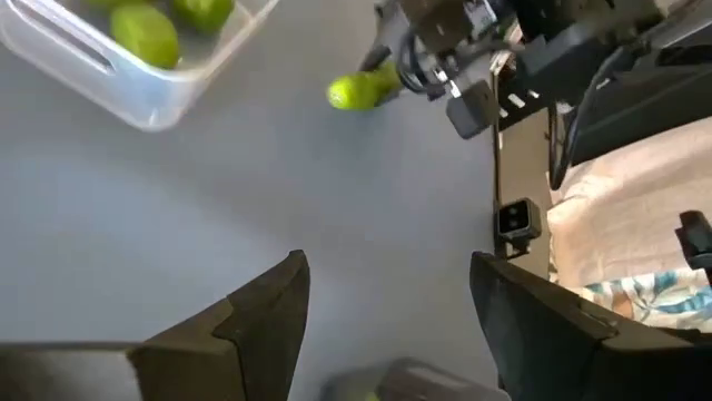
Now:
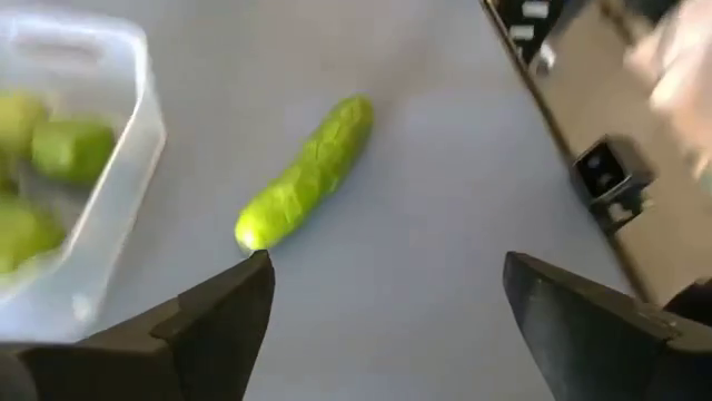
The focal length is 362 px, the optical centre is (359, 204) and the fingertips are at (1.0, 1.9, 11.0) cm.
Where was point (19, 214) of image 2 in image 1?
[165, 24]
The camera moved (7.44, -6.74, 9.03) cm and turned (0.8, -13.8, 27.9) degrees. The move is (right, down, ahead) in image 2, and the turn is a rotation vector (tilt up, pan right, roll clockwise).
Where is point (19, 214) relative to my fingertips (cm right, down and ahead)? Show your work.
Same point in image 1: (165, 24)
Lens distortion: small
Corrected for the turn = (165, 24) rotated by (-0.8, 13.8, -27.9) degrees = (213, 129)
Shift in x = 213 - 19 = 194 px
Pixels from centre = 213 - 359 = -146 px
Depth = (focal length · move right - pixels from centre · move ahead) / shift = (362 · 7.44 - (-146) · 9.03) / 194 = (2693.28 - (-1318.38)) / 194 = 4011.66 / 194 = 20.7 cm
Right of the camera ≈ -19.7 cm
Down from the camera ≈ 0.6 cm
From the fingertips = (right, down, depth) - fingertips = (-19.7, 0.6, 20.7) - (1.0, 1.9, 11.0) = (-20.7, -1.3, 9.7) cm
If I closed now, would that point be between the fingertips? no
